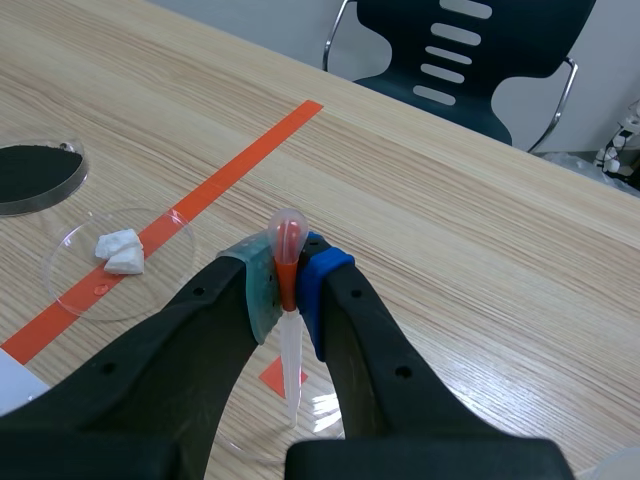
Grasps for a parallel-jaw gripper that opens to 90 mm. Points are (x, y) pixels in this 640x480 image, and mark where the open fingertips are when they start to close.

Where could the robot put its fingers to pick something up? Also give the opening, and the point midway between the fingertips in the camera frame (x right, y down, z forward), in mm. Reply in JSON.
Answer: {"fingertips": [[83, 274], [159, 241]], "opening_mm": 49, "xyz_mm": [-134, 13, 256]}

